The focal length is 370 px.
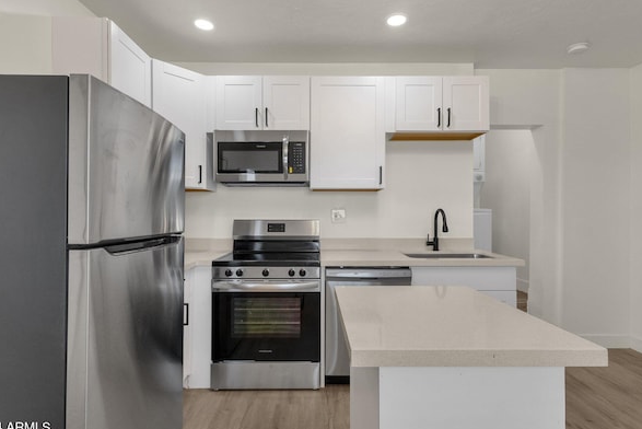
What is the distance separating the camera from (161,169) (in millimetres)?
1506

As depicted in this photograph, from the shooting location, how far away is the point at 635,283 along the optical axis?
3.27 metres

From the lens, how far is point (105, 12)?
239 centimetres

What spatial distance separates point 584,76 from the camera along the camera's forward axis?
329 centimetres

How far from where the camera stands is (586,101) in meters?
3.29

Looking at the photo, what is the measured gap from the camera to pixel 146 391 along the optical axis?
4.61 feet

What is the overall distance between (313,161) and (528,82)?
216 cm

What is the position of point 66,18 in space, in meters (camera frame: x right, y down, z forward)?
(-1.25, -0.96, 1.80)

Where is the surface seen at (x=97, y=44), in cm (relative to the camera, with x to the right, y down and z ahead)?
(-111, -84, 183)

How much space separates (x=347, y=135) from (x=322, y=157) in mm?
254

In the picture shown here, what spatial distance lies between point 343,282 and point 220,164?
4.16ft

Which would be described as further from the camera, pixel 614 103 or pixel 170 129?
pixel 614 103

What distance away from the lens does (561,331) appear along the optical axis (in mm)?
946

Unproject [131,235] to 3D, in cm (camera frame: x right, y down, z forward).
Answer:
(-65, 7, 127)

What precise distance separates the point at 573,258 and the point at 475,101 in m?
1.76

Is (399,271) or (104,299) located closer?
(104,299)

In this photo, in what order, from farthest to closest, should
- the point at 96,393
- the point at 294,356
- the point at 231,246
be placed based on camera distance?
the point at 231,246 > the point at 294,356 > the point at 96,393

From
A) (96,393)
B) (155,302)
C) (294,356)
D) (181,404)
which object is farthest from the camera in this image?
(294,356)

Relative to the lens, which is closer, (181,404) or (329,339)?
(181,404)

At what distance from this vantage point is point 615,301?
3319 millimetres

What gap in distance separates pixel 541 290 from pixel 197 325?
304 cm

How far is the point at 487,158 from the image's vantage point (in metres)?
5.77

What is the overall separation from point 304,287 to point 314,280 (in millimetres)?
79
